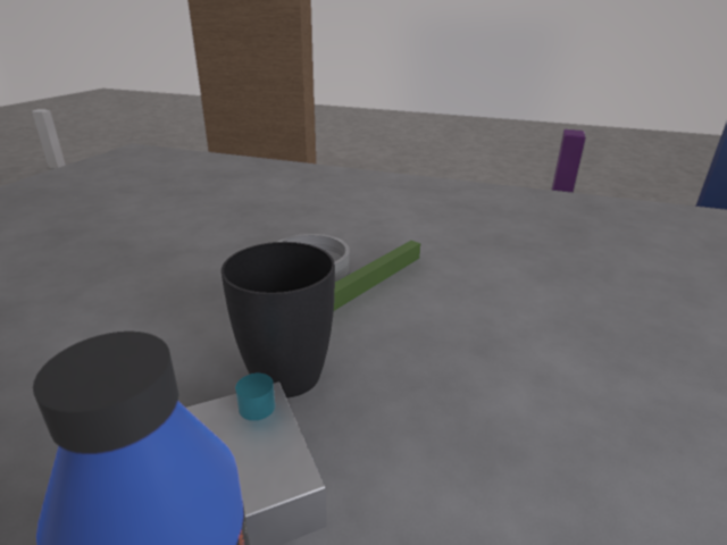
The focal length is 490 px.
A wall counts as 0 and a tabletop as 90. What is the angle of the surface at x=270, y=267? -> 2°.
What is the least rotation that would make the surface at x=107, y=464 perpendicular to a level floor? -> 24°.
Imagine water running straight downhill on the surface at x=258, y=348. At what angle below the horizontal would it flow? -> 83°.
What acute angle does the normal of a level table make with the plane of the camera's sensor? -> 29°.
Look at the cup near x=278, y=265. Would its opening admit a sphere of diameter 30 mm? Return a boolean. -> True
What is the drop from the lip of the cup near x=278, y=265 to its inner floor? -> 82 mm.
